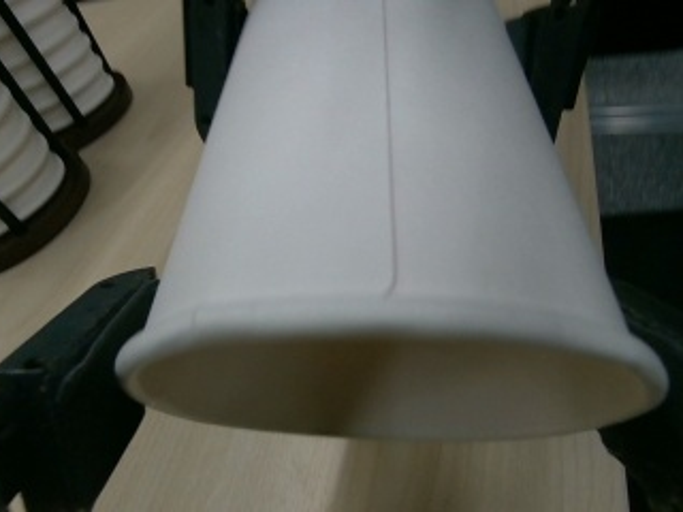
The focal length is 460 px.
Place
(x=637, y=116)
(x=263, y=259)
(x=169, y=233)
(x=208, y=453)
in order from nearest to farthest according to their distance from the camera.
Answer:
1. (x=263, y=259)
2. (x=208, y=453)
3. (x=169, y=233)
4. (x=637, y=116)

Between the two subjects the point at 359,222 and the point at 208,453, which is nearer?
the point at 359,222

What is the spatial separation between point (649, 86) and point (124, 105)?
143.0cm

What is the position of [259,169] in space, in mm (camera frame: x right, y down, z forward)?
(-12, -13, 69)

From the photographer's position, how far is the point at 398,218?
6.1cm

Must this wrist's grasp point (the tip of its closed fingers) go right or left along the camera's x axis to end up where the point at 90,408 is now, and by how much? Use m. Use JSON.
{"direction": "left", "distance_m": 0.041}

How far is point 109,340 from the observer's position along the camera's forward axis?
70mm

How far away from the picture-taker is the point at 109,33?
0.435 m

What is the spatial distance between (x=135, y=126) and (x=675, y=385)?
1.076 feet

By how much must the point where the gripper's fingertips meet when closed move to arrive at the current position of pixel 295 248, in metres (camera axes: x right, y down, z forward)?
(-0.010, -0.009, -0.055)

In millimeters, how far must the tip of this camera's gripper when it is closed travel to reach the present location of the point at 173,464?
100

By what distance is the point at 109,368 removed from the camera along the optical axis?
70mm

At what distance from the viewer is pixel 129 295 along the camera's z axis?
78 mm

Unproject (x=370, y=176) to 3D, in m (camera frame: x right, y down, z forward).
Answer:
(0.004, -0.011, 0.065)

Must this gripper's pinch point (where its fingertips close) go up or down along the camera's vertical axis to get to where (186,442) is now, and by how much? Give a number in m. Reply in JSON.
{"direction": "down", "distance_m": 0.059}

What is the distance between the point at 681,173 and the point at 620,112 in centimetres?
26.3

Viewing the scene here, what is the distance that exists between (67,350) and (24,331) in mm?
184

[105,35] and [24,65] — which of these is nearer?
[24,65]

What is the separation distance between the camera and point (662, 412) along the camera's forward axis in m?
0.071

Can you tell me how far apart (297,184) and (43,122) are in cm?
27.1

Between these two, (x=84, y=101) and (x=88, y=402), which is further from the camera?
(x=84, y=101)

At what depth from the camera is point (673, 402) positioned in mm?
70

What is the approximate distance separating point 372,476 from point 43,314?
17.4cm

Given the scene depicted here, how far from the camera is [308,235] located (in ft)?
0.197

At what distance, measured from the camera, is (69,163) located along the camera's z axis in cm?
27.1

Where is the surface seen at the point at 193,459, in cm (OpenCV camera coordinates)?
(-5.1, 7.1, 15.7)

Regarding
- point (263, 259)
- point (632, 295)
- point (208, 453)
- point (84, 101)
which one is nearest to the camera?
point (263, 259)
